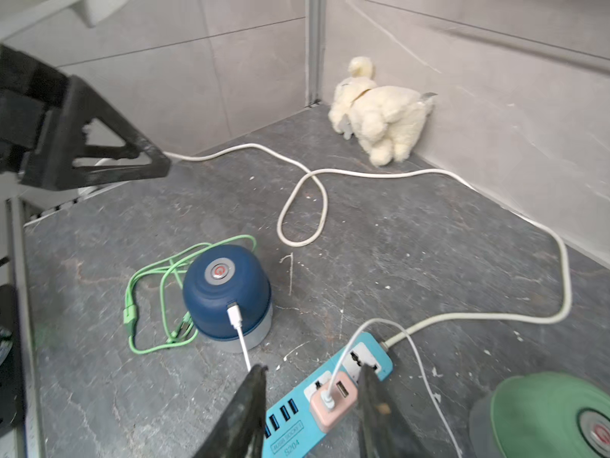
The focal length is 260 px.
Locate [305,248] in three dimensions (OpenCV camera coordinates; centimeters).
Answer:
(0.2, 3.0, 41.8)

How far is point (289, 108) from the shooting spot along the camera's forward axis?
0.770 meters

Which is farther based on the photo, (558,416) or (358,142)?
(358,142)

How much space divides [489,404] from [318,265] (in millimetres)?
247

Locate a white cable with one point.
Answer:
(239, 333)

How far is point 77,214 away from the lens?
1.552 feet

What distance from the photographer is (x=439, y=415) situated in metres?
0.276

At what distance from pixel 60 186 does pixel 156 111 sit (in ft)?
1.619

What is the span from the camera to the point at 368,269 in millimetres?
391

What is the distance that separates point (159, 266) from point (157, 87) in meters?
0.372

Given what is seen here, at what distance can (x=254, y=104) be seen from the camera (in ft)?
2.288

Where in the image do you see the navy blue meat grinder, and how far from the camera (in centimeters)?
(226, 291), 24.9 centimeters

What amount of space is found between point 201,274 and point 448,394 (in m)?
0.302

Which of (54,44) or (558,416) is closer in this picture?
(558,416)

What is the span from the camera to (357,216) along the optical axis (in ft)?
1.508

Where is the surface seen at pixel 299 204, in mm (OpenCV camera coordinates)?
(-11, -43, 481)

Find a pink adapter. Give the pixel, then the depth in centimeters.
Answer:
(332,400), 21.9 centimeters

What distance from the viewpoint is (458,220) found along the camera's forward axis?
17.68 inches

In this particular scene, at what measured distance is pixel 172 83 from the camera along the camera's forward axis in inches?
22.13

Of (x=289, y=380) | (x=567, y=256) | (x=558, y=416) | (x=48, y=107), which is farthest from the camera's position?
(x=567, y=256)
